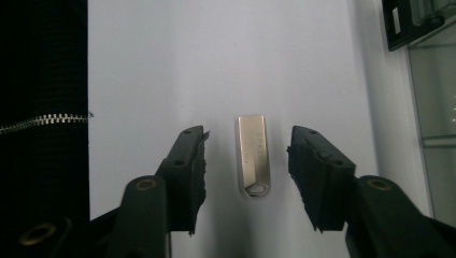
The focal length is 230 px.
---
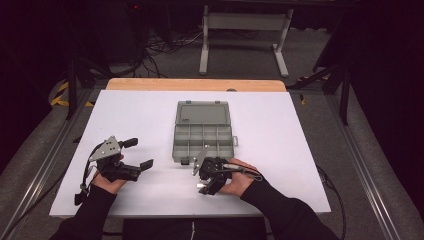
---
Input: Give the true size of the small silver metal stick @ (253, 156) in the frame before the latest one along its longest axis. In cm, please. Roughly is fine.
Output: 4
